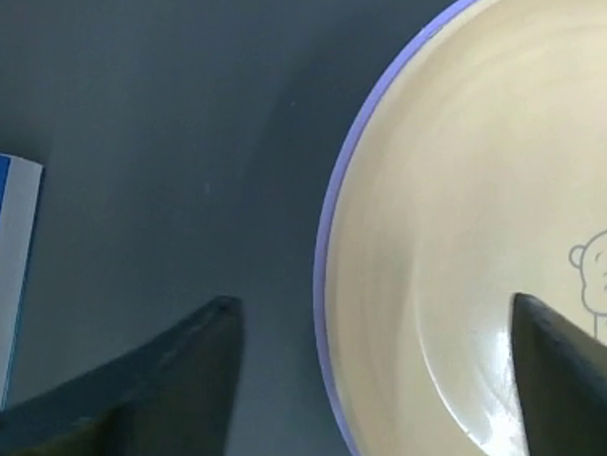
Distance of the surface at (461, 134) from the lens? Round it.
around 19 centimetres
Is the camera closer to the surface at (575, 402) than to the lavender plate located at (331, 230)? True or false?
true
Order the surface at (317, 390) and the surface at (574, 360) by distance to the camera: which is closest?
the surface at (574, 360)
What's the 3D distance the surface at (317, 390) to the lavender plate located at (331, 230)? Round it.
around 7 centimetres
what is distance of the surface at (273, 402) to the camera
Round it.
around 21 centimetres
